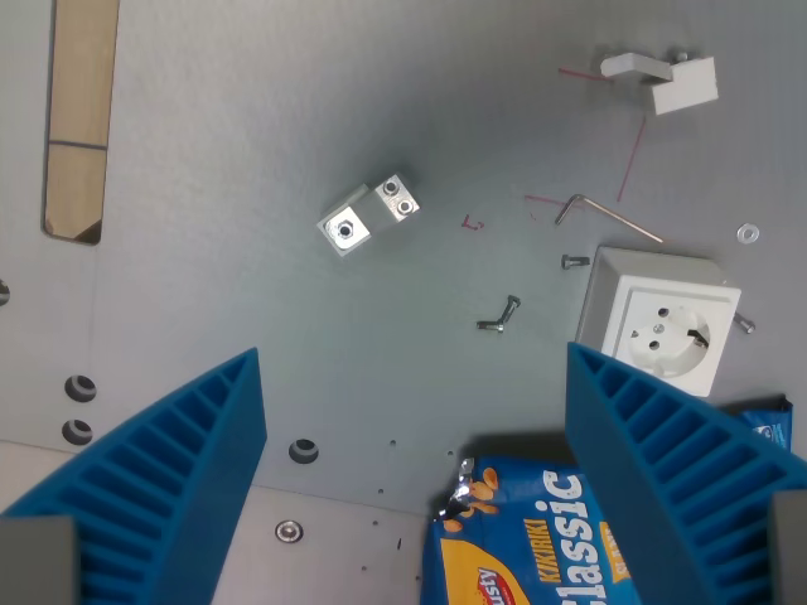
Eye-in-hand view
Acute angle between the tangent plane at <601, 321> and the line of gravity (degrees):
3
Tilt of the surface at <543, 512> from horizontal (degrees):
47
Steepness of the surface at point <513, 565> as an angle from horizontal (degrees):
70
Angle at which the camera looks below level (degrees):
67
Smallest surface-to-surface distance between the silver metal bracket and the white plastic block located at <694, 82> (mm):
121
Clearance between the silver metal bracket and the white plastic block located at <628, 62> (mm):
107
